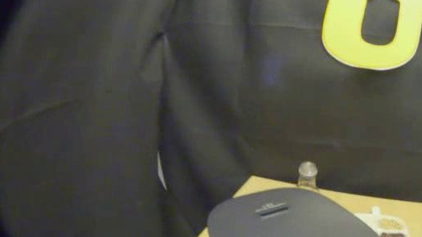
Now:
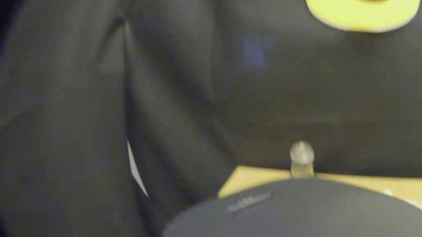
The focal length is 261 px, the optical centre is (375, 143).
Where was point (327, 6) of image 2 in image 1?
[339, 46]
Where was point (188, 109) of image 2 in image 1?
[213, 121]
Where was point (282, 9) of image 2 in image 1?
[301, 42]
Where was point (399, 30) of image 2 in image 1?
[398, 69]
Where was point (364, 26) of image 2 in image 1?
[369, 65]
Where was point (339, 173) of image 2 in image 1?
[337, 190]
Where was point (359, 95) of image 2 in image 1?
[360, 123]
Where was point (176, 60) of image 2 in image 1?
[207, 77]
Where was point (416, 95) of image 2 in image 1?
[409, 126]
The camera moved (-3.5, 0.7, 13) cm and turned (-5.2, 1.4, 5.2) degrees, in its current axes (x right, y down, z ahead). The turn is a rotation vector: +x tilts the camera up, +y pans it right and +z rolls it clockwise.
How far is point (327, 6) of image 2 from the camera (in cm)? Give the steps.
Match in image 1: (339, 46)
Lens distortion: too large to triangulate
Depth by eye ≈ 59.7 cm
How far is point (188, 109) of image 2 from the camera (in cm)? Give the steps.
Match in image 1: (213, 121)
Lens distortion: too large to triangulate
Depth by eye ≈ 61.1 cm
